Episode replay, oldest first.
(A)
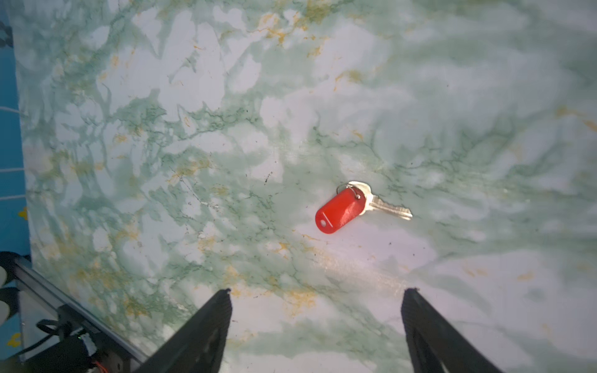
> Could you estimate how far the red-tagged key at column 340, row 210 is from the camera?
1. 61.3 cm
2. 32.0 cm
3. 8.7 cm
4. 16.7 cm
4. 16.7 cm
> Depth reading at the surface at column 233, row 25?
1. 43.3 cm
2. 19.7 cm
2. 19.7 cm
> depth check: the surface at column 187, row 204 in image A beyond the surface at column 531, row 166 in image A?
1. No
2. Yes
2. Yes
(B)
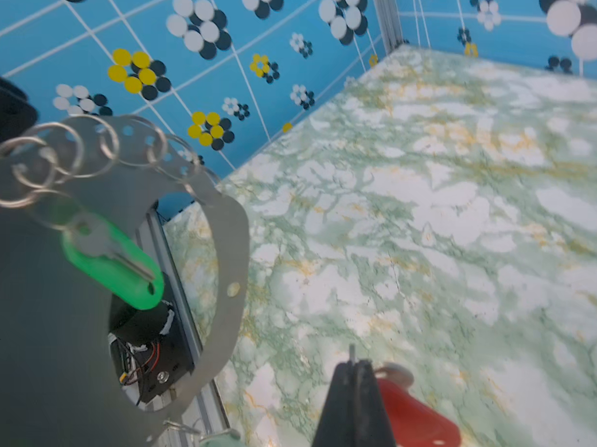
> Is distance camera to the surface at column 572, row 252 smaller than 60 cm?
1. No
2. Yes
2. Yes
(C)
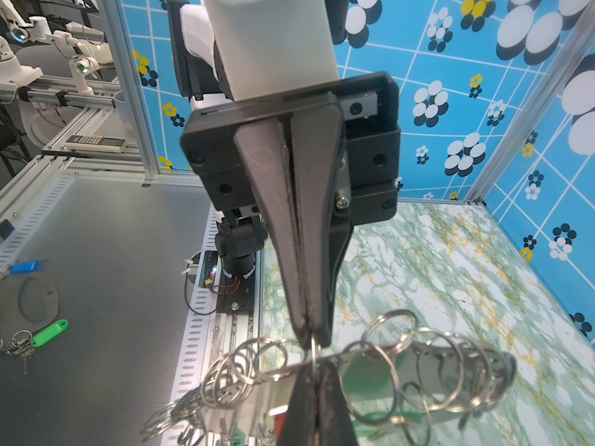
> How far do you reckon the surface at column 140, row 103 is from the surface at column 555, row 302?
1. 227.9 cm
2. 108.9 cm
2. 108.9 cm
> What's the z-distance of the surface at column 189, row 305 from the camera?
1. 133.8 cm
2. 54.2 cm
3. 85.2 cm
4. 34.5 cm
2. 54.2 cm
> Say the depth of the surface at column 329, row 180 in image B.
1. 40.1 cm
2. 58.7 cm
2. 58.7 cm
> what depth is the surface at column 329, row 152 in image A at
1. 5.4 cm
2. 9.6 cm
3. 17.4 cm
3. 17.4 cm
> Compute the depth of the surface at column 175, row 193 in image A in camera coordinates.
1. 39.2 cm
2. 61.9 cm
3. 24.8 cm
3. 24.8 cm
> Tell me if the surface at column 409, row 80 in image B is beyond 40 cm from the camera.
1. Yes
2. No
1. Yes
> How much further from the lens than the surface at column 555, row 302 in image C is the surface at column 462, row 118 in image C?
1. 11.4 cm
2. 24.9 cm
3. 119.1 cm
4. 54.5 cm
1. 11.4 cm
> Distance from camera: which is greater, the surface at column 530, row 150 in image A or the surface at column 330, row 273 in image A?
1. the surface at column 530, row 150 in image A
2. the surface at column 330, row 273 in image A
2. the surface at column 330, row 273 in image A
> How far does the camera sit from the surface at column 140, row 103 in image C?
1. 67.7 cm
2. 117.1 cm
1. 67.7 cm
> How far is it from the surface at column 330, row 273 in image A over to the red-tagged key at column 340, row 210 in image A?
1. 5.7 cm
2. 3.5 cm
1. 5.7 cm
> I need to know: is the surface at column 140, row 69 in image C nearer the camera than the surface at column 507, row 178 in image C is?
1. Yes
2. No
1. Yes
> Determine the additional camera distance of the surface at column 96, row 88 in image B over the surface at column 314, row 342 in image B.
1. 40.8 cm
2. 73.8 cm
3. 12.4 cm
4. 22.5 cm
4. 22.5 cm
